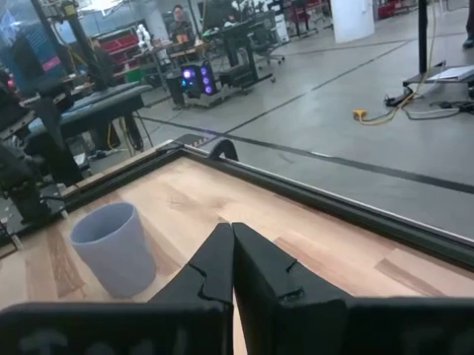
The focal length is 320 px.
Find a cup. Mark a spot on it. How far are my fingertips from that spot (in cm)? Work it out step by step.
Where the fingertips would meet: pixel (229, 233), depth ≈ 10.9 cm
Cup: pixel (109, 242), depth ≈ 36.4 cm
Ahead = object depth - fingertip depth = 36.4 - 10.9 = 25.5 cm
Right of the fingertips ≈ -11.2 cm
Down from the fingertips ≈ 5.4 cm
Distance = √(ahead² + right² + down²) = √(25.5² + (-11.2)² + 5.4²) = 28.4 cm
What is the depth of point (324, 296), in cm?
5.9
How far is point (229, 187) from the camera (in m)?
0.59
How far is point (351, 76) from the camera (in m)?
4.03
